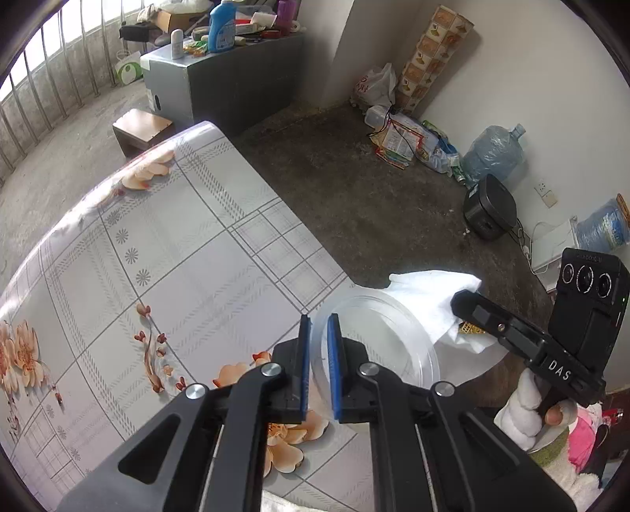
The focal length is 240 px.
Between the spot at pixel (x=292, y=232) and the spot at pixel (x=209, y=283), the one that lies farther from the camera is the spot at pixel (x=292, y=232).
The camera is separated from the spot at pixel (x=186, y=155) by 8 inches.
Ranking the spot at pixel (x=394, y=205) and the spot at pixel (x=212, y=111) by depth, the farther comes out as the spot at pixel (x=394, y=205).
